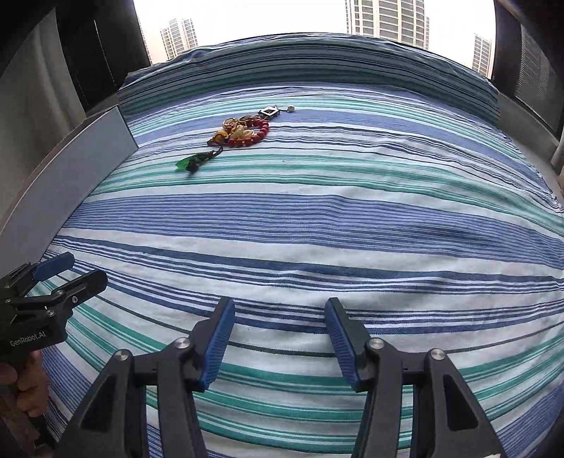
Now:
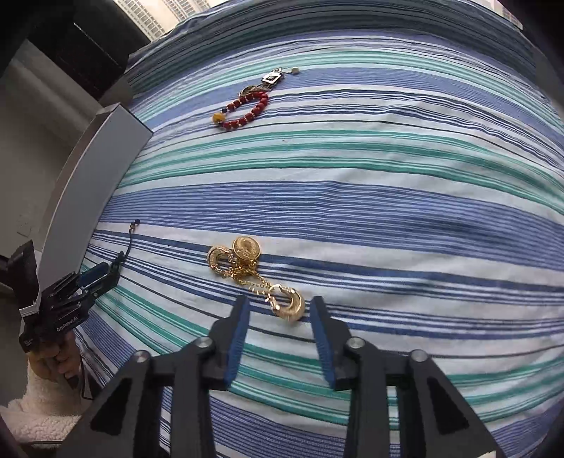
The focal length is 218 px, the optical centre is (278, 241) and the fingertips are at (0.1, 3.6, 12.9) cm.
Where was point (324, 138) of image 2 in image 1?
[324, 162]
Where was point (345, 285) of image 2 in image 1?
[366, 288]
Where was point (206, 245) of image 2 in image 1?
[193, 253]
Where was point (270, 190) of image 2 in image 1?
[272, 201]
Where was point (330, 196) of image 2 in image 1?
[336, 208]
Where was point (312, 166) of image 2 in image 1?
[315, 183]
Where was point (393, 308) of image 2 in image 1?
[416, 307]
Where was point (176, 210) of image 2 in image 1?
[158, 217]
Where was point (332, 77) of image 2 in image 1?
[325, 117]
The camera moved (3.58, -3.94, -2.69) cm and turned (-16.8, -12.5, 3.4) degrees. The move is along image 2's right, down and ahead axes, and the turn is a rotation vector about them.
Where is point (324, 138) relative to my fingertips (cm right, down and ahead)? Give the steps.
In image 1: (324, 162)
Lens distortion: small
Without the rotation = (324, 162) rotated by (16.8, 12.5, -3.4) degrees = (383, 62)
Parallax in y = 62 - 138 = -76 px
Pixels from centre = 62 - 241 = -179 px
Depth = (focal length * move down - pixels from centre * move ahead) / parallax = (218 * (-3.94) - (-179) * (-2.69)) / (-76) = (-858.92 - 481.51) / (-76) = -1340.43 / (-76) = 17.6 cm
Right of the camera ~ 4.1 cm
Down from the camera ~ -9.2 cm
Offset = (right, down, depth) - fingertips = (4.1, -9.2, 17.6) - (0.1, 3.6, 12.9) = (4.0, -12.8, 4.7) cm
Would closing now pinch that exact spot? no
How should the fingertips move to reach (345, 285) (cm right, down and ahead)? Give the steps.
In image 1: (366, 288)
Lens distortion: small
Without the rotation = (366, 288) rotated by (16.8, 12.5, -3.4) degrees = (427, 217)
Parallax in x = 427 - 345 = 82 px
Pixels from centre = 427 - 278 = 149 px
Depth = (focal length * move right - pixels from centre * move ahead) / parallax = (218 * 3.58 - 149 * (-2.69)) / 82 = (780.44 - (-400.81)) / 82 = 1181.25 / 82 = 14.4 cm
Right of the camera ~ 4.6 cm
Down from the camera ~ 3.0 cm
Offset = (right, down, depth) - fingertips = (4.6, 3.0, 14.4) - (0.1, 3.6, 12.9) = (4.5, -0.6, 1.5) cm
Would closing now pinch that exact spot? no
